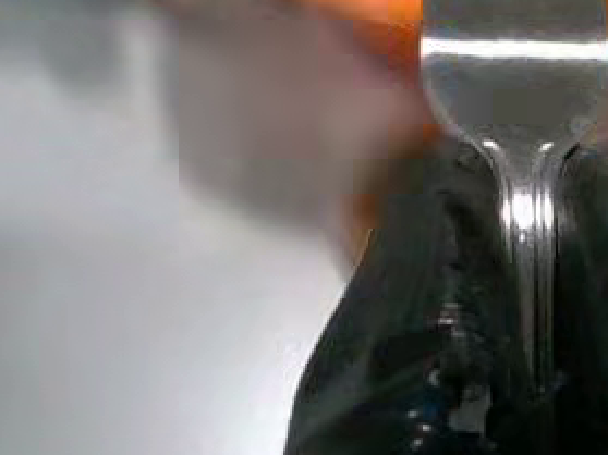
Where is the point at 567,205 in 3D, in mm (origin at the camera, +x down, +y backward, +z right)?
(-2, -82, 25)

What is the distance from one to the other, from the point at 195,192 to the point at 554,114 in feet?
0.495

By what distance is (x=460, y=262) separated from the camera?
0.225ft

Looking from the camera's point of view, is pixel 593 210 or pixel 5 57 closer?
pixel 593 210

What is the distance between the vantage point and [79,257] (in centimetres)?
22.8

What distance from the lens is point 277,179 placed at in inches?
9.68

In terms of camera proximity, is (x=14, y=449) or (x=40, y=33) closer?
(x=14, y=449)

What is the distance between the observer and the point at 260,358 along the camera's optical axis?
21.0cm

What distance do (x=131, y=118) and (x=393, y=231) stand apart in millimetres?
195

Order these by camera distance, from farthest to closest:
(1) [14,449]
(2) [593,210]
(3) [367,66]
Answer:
(3) [367,66] → (1) [14,449] → (2) [593,210]

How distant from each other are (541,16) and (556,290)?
4.7 cm

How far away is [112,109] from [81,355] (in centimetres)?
8.1

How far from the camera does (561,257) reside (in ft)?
0.260

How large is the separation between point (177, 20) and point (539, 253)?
8.76 inches

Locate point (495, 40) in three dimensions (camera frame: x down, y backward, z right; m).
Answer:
(-0.024, -0.110, 0.024)

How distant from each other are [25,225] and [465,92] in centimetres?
15.5

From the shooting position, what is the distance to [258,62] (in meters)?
0.277

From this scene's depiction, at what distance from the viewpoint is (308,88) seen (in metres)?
0.269

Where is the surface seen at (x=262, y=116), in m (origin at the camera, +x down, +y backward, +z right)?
(-0.033, -0.262, -0.012)

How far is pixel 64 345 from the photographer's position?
0.212 metres

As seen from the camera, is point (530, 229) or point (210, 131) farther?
point (210, 131)

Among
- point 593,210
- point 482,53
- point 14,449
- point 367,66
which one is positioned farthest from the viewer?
point 367,66

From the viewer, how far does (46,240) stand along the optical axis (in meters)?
0.231
